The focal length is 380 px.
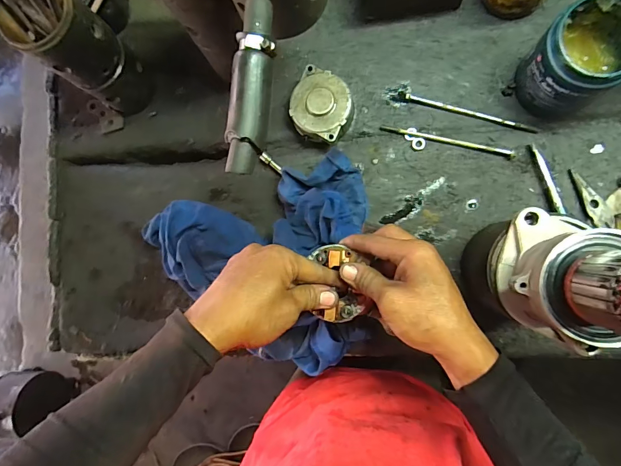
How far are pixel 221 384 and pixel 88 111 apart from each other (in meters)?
1.102

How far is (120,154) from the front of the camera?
557 millimetres

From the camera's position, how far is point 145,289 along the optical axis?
1.795 ft

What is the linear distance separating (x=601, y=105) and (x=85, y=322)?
0.748m

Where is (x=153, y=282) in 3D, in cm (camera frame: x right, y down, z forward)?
(-22.7, 7.1, 54.5)

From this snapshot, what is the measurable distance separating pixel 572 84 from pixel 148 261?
0.563 m

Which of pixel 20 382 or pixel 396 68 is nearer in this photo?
pixel 396 68

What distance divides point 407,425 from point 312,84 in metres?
0.408

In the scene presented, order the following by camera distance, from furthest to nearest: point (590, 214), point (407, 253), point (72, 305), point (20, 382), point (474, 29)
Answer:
1. point (20, 382)
2. point (72, 305)
3. point (474, 29)
4. point (590, 214)
5. point (407, 253)

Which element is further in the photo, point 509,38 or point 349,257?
point 509,38

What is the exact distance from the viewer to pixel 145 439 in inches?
10.74

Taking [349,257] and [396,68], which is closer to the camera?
[349,257]

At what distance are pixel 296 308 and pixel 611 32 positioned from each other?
0.452 meters

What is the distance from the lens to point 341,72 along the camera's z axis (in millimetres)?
504

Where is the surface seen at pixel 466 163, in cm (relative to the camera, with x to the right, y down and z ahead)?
(20.0, -9.0, 48.3)

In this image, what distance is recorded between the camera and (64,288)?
0.552 metres

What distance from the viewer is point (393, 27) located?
1.638 feet

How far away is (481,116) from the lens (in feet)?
1.554

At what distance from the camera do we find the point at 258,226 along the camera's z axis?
0.526 meters

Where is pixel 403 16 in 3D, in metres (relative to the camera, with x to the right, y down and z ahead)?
(0.121, -0.282, 0.491)

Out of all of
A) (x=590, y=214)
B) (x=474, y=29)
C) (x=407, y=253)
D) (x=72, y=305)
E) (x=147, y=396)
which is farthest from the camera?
(x=72, y=305)

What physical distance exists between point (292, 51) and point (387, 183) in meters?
0.224

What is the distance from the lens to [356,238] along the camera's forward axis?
37.3cm
